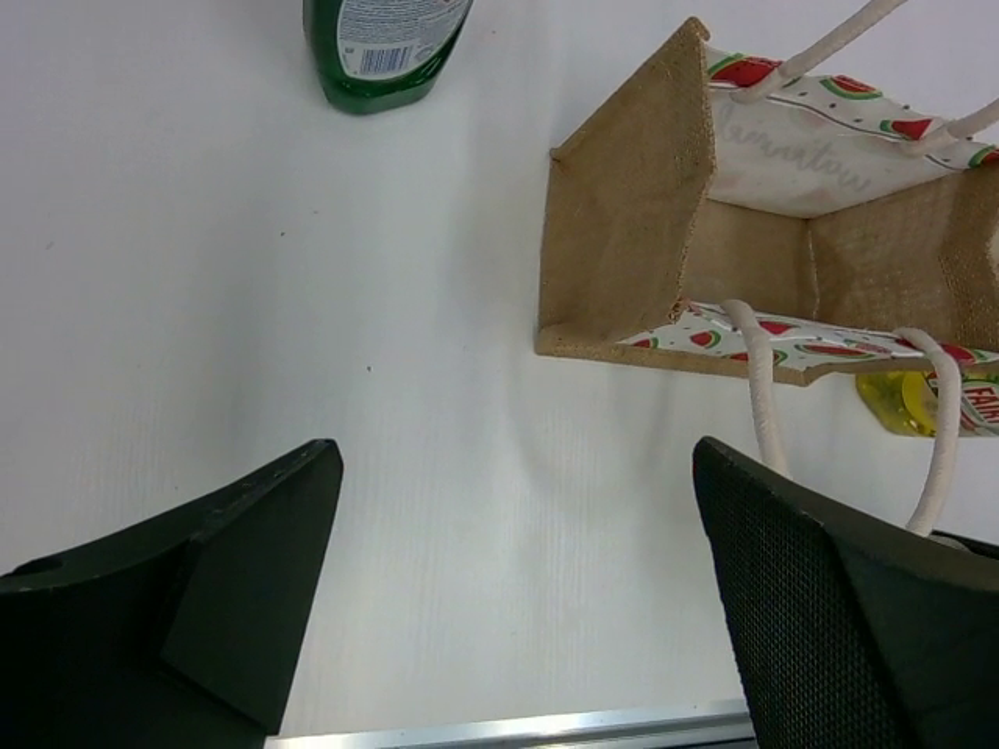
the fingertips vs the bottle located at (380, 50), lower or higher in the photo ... lower
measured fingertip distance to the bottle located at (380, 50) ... 9.9 inches
